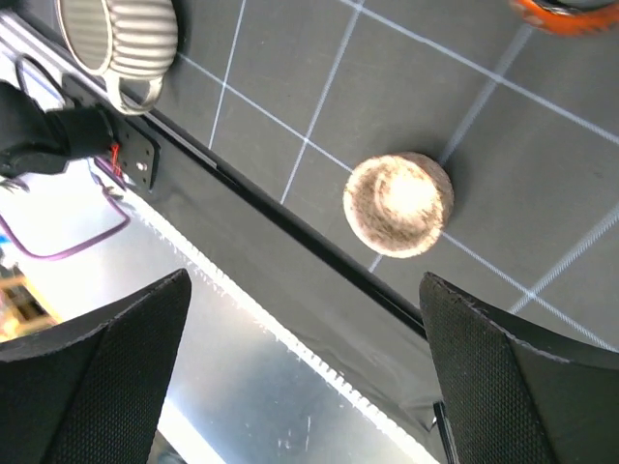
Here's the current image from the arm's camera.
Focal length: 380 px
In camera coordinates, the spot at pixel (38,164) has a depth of 39.6cm.
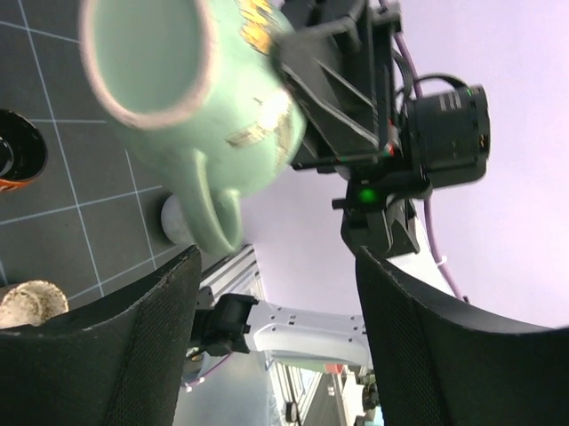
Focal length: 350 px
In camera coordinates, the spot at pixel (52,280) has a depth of 40.8cm.
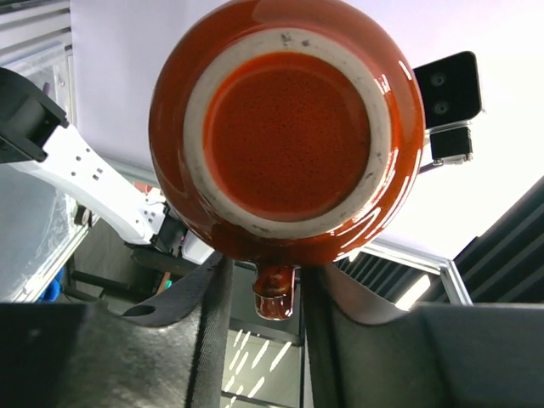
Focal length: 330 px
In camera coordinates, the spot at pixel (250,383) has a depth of 401.3cm.
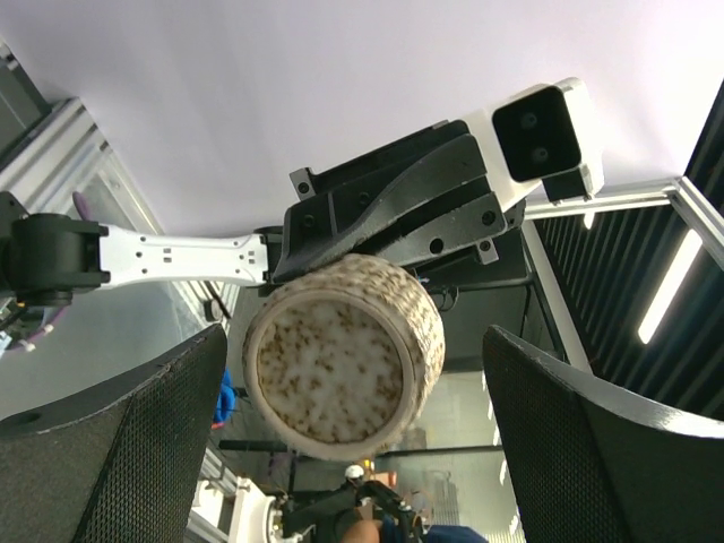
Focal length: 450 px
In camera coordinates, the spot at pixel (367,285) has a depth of 14.1cm.
